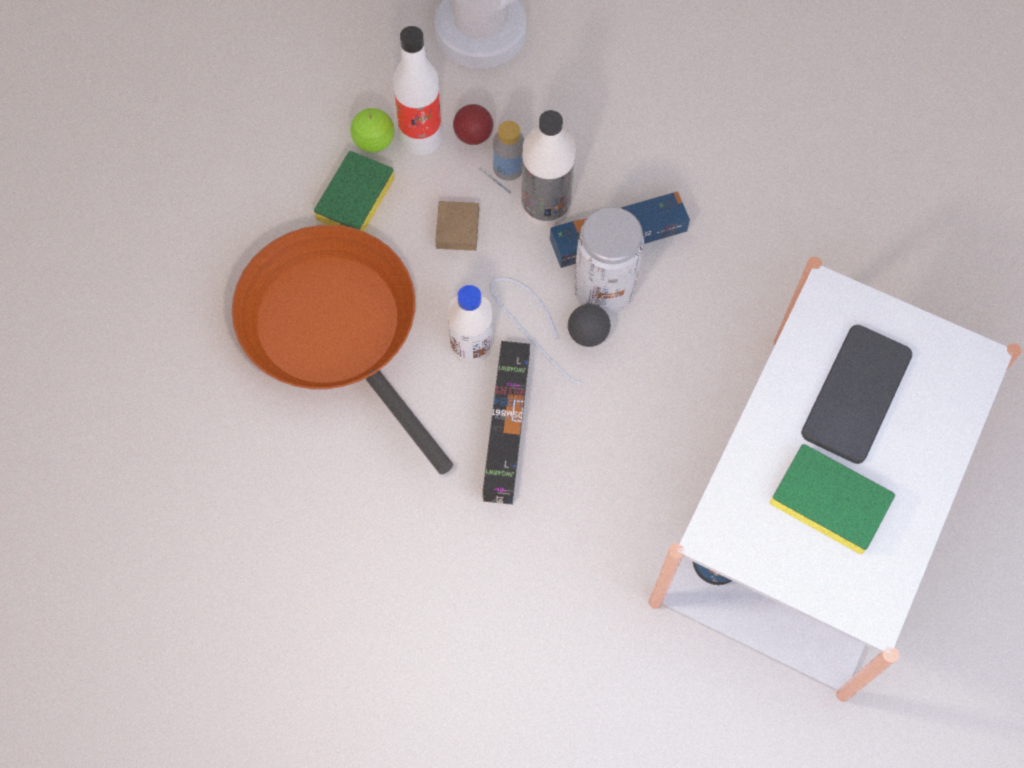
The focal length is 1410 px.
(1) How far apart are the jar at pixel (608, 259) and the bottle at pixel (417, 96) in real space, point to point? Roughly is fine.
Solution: Roughly 0.3 m.
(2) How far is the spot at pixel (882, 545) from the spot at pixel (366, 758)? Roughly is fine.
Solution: 0.6 m or so.
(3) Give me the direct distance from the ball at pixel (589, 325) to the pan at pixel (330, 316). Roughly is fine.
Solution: It comes to 0.3 m.
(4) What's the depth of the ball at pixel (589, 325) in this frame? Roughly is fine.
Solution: The camera is 1.8 m from the ball at pixel (589, 325).
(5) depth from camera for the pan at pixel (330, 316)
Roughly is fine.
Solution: The pan at pixel (330, 316) sits about 1.9 m away.
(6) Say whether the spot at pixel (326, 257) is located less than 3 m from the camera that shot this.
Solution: yep
